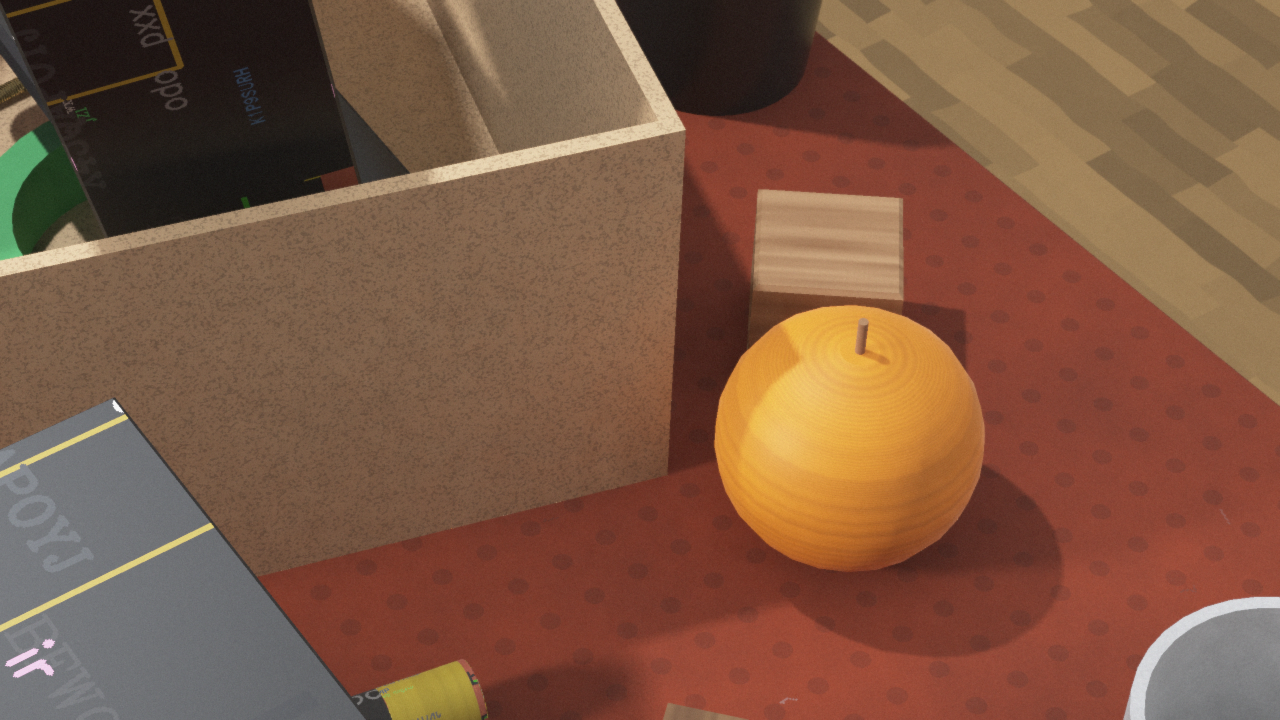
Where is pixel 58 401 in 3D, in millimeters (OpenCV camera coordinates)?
(-133, 9, 620)

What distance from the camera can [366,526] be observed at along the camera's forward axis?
27.05 inches

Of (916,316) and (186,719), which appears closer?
(186,719)

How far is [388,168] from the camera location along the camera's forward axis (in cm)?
72.3

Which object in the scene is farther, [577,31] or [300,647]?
[577,31]

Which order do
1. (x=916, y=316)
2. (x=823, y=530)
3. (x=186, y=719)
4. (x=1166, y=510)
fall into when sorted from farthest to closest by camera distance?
1. (x=916, y=316)
2. (x=1166, y=510)
3. (x=823, y=530)
4. (x=186, y=719)

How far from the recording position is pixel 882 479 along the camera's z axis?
2.136 feet

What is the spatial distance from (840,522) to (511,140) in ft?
0.589

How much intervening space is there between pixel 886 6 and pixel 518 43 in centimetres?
138.3

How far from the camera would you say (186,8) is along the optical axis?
55.0 cm

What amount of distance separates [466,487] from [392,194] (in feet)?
0.348

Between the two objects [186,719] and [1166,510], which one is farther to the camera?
[1166,510]

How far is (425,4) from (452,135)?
0.062 m

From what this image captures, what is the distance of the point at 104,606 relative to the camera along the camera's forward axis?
460 millimetres

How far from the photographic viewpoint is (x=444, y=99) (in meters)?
0.812

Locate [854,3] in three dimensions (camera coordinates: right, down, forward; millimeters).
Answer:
(165, -275, 2096)

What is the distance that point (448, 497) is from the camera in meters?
0.690

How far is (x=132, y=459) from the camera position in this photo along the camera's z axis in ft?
1.587

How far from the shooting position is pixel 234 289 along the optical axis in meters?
0.614

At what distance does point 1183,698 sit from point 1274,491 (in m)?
0.136

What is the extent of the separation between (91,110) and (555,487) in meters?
0.182

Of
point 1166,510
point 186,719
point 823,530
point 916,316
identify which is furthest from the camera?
point 916,316

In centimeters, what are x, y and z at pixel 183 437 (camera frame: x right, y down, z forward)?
(-10.8, 1.8, 64.2)
